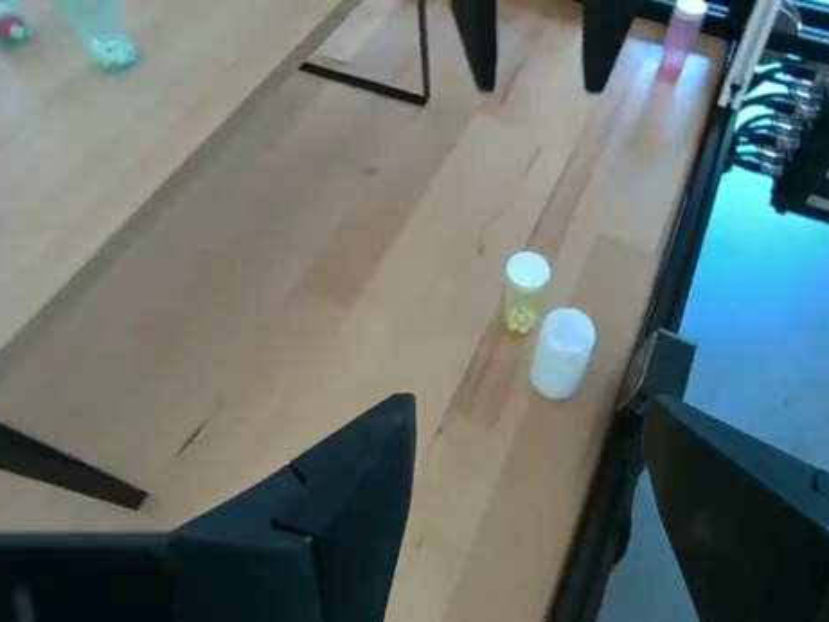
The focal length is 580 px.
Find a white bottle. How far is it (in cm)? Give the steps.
Position in the image: (565, 351)
Endpoints: (536, 345), (587, 361)
Apparent size = √((587 - 536)² + (361 - 345)²) = 53 px
Real size ≈ 3.1 cm
Depth = focal length × real size / apparent size = 580 × 3.1 / 53 = 33.9 cm
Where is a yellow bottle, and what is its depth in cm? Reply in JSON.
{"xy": [524, 293], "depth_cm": 35.6}
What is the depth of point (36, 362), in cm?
38.0
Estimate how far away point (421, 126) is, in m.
0.507
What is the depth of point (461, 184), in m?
0.473
